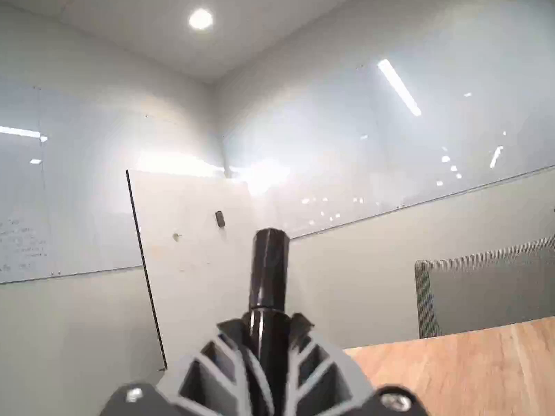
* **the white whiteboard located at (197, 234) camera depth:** 96.4 inches
